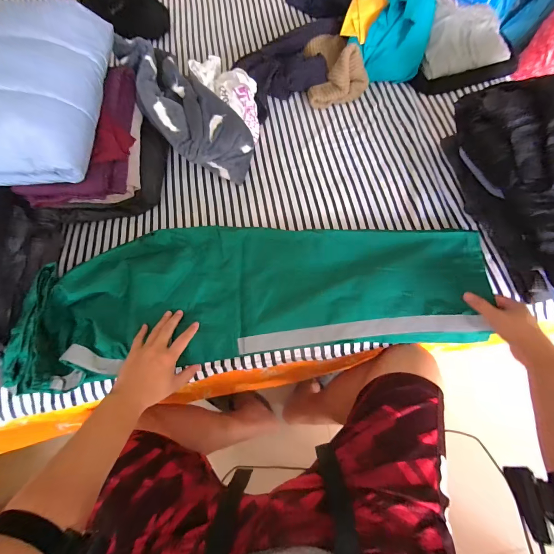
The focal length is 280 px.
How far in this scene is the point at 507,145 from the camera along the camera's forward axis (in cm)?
44.6

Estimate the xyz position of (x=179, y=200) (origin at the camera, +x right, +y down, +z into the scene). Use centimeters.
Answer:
(-23.9, -18.8, 67.5)

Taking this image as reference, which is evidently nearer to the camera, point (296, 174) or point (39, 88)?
point (39, 88)

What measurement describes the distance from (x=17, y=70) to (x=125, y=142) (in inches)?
7.04

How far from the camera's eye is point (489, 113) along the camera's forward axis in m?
0.472

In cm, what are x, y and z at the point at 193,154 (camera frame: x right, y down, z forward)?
(-18.1, -27.0, 59.7)

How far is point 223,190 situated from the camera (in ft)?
2.222

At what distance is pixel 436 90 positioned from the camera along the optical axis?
73.7 cm

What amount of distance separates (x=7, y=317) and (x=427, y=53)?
1120mm

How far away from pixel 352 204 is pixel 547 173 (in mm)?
322

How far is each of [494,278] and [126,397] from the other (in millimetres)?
690

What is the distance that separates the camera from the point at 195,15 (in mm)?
908

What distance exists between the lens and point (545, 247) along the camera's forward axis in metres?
0.412

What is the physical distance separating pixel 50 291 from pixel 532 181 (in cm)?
83.4

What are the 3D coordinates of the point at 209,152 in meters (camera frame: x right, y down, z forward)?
(-0.151, -0.280, 0.612)

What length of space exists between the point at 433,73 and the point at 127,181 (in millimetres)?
801

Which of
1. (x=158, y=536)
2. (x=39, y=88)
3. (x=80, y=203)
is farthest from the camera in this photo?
(x=80, y=203)

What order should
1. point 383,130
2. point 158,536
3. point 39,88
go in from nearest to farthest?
point 158,536 < point 39,88 < point 383,130

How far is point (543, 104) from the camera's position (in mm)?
421

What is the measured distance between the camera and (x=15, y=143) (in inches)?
17.58

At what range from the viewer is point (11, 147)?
17.72 inches

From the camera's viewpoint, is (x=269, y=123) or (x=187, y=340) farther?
(x=269, y=123)

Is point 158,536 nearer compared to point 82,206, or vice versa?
point 158,536
